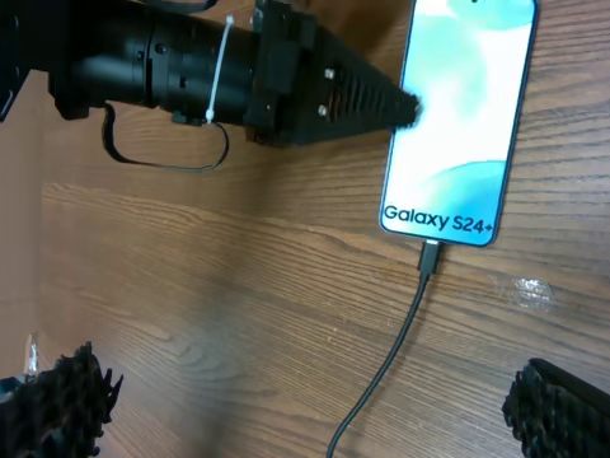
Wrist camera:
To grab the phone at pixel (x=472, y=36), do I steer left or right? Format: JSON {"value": "right"}
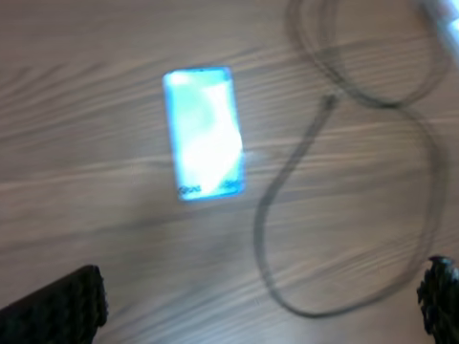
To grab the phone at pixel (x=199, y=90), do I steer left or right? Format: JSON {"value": "left"}
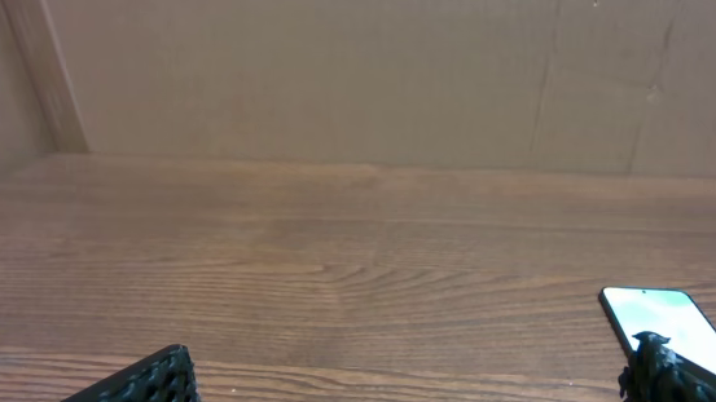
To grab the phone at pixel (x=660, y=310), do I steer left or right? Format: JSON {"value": "right"}
